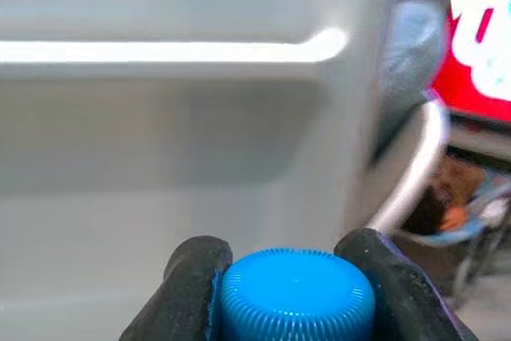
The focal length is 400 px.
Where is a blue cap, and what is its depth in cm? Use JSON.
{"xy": [297, 316], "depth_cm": 6.6}
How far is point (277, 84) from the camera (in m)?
0.20
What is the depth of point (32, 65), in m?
0.18
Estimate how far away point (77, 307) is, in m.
0.29
